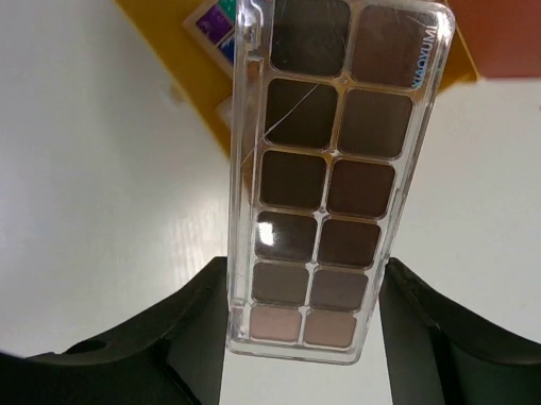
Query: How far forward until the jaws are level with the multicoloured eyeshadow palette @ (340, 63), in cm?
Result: 1.5 centimeters
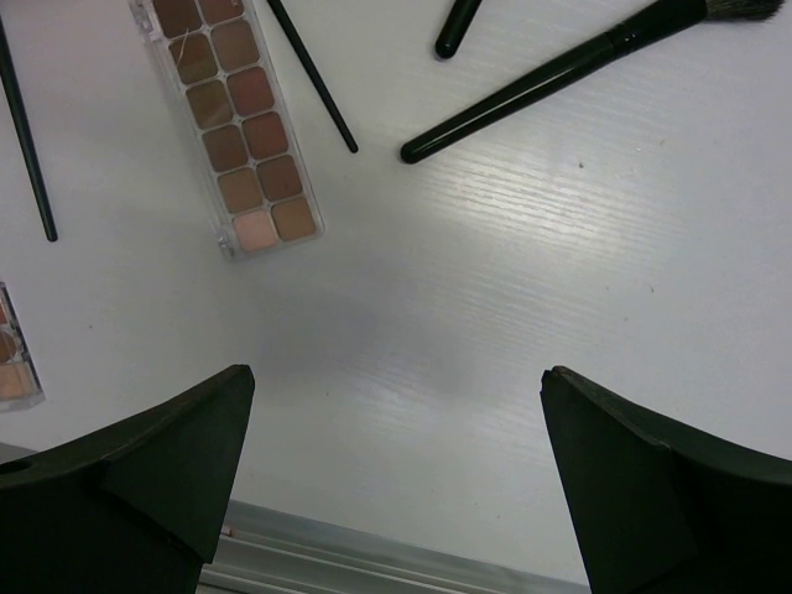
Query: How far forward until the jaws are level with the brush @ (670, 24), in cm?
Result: 15.7 centimeters
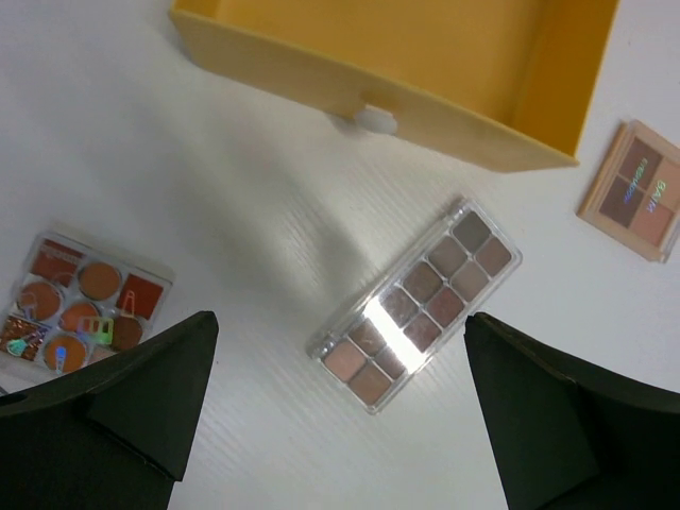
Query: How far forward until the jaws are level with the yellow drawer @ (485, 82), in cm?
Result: 15.6 centimeters
